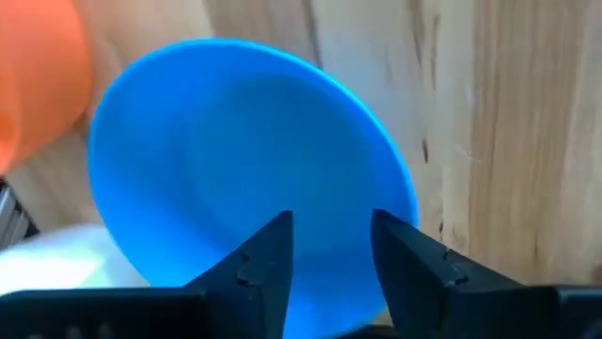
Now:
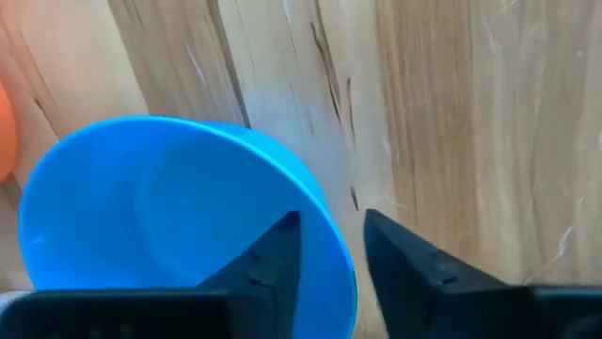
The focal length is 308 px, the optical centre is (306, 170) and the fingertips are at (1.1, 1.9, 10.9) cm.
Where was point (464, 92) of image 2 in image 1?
[572, 30]
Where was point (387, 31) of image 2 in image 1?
out of view
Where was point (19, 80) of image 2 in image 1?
[95, 16]
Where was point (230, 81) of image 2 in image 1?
[305, 16]
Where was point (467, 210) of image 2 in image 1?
[550, 169]
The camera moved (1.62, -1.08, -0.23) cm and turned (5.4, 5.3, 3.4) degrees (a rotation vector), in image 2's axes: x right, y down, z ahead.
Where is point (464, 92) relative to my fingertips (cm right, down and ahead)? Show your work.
Match in image 1: (572, 30)
Lens distortion: small
With the camera's turn undone = (572, 30) rotated by (-5.4, -5.3, -3.4) degrees = (511, 59)
Parallax in x = 511 - 464 = 47 px
Pixels from centre = 511 - 306 = 205 px
Depth = (focal length * move right - pixels from centre * move ahead) / parallax = (308 * 1.62 - 205 * (-0.23)) / 47 = (498.96 - (-47.15)) / 47 = 546.11 / 47 = 11.6 cm
Right of the camera = (x - centre x) * depth / focal length = (464 - 306) * 11.6 / 308 = 6.0 cm
Down from the camera = (y - centre y) * depth / focal length = (92 - 170) * 11.6 / 308 = -2.9 cm
From the fingertips = (right, down, depth) - fingertips = (6.0, -2.9, 11.6) - (1.1, 1.9, 10.9) = (4.9, -4.8, 0.7) cm
Would the fingertips close on that exact spot? no
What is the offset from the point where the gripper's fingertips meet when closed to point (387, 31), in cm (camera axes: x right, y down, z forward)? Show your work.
Match in image 1: out of view, so can't triangulate
Depth by eye ~ 10.9 cm
Right of the camera = (x - centre x) * depth / focal length = (387 - 306) * 10.9 / 308 = 2.9 cm
Down from the camera = (y - centre y) * depth / focal length = (31 - 170) * 10.9 / 308 = -4.9 cm
From the fingertips = (right, down, depth) - fingertips = (2.9, -4.9, 10.9) - (1.1, 1.9, 10.9) = (1.8, -6.8, 0.0) cm
Would the fingertips close on that exact spot? no
